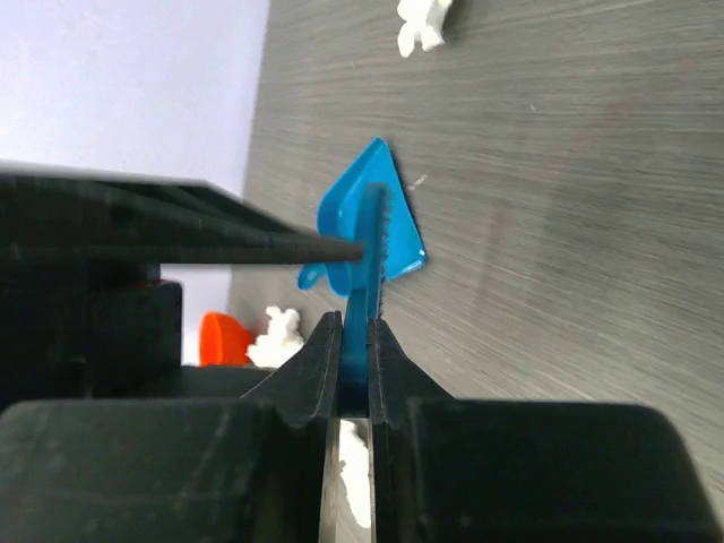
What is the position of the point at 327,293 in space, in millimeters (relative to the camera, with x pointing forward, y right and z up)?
(485, -40, -25)

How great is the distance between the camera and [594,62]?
248 mm

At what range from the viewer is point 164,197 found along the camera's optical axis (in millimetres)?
156

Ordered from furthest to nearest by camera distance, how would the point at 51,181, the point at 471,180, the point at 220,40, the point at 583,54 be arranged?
the point at 220,40 → the point at 471,180 → the point at 583,54 → the point at 51,181

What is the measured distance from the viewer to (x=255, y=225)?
16.2cm

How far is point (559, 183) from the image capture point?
0.264m

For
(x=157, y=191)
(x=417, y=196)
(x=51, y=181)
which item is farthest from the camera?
(x=417, y=196)

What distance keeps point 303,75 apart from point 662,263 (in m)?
0.468

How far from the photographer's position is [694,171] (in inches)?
8.16

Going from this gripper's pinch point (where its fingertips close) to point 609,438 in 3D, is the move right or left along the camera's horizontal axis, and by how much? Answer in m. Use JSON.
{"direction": "right", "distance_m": 0.021}

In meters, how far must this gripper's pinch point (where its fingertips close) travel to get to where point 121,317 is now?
0.086

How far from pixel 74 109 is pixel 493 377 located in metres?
0.667

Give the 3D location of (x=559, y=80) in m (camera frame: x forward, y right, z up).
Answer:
(0.266, 0.118, 0.115)

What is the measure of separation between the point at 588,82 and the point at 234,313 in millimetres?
618

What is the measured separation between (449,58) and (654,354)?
25.4 cm

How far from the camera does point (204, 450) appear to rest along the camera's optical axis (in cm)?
3.2

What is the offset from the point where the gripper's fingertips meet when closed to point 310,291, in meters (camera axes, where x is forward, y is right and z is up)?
(0.368, -0.059, -0.006)

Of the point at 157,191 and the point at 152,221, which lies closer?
the point at 152,221

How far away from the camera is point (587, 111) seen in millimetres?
250

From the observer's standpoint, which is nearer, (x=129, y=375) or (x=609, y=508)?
(x=609, y=508)

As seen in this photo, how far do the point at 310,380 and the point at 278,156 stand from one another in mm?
557

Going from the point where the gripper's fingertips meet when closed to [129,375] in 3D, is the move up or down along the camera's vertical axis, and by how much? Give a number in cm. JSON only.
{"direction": "down", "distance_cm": 2.1}

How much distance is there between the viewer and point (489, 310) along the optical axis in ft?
0.997

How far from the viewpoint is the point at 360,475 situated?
15.62 inches

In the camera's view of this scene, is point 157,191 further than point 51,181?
Yes

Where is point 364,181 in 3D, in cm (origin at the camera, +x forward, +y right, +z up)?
(43.0, 0.1, 8.7)

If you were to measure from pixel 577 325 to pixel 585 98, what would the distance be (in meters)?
0.130
